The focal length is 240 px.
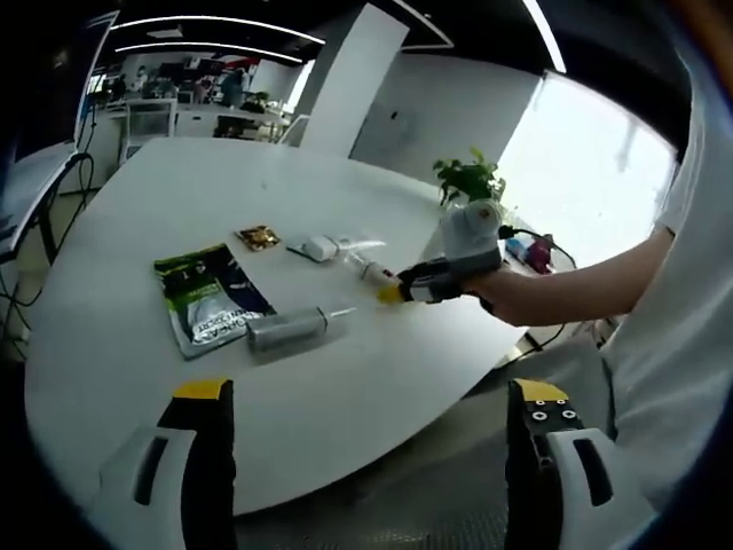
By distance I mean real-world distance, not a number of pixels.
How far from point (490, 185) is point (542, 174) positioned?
1643mm

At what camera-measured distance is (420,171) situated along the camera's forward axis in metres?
2.899

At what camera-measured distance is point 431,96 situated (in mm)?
2569

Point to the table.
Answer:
[138, 195]

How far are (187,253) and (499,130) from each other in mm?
2949

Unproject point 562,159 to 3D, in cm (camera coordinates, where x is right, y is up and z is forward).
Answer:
(193.0, 116.3, 167.1)

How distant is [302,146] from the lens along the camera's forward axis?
2.547 metres

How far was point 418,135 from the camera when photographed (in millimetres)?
2825

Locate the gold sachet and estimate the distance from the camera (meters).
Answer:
[259, 237], 0.364 meters

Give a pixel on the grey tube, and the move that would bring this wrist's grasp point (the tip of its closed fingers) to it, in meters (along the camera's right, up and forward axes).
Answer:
[284,329], offset (-0.084, -0.004, 0.103)

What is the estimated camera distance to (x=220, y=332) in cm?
21.0

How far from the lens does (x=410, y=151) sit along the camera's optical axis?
2952 millimetres

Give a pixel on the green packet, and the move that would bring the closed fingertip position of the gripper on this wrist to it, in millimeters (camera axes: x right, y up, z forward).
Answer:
(206, 299), offset (-185, 22, 105)

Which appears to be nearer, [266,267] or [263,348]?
[263,348]

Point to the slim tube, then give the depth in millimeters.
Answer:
[369,270], 395 millimeters

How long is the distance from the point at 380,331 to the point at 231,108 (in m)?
3.039

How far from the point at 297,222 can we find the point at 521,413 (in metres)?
0.462

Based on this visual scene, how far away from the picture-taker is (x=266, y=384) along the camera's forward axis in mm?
196

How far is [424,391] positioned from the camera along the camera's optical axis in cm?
26.1

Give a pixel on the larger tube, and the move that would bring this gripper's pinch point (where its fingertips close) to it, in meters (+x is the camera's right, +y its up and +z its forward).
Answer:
[326,245], offset (-0.067, 0.096, 0.247)

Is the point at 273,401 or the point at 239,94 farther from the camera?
the point at 239,94

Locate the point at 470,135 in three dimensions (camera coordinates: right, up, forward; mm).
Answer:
(1155, 1635, 2348)

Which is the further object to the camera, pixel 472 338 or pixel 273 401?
pixel 472 338
